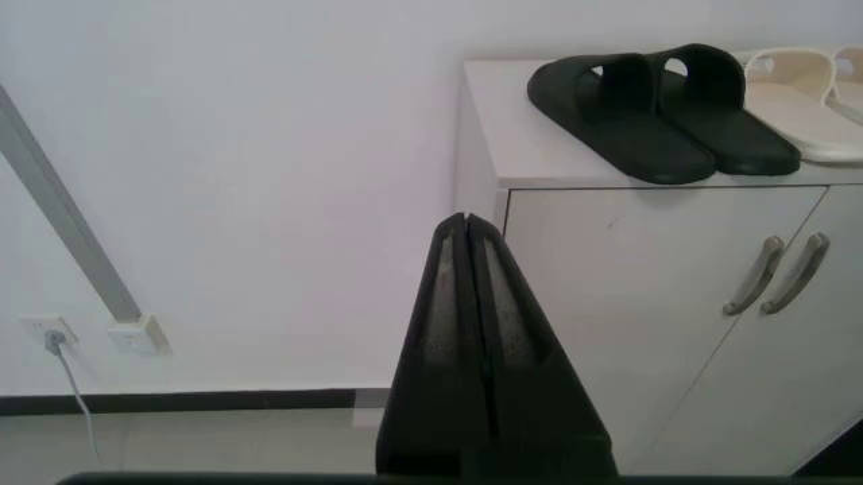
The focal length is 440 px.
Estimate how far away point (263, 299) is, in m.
0.656
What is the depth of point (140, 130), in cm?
48.6
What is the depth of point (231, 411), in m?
0.822
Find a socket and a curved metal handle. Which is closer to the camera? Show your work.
Socket: pixel (37, 324), depth ~ 66.4 cm
Curved metal handle: pixel (819, 243), depth ~ 31.6 cm
Comparison: 31.6 < 66.4
Closer: curved metal handle
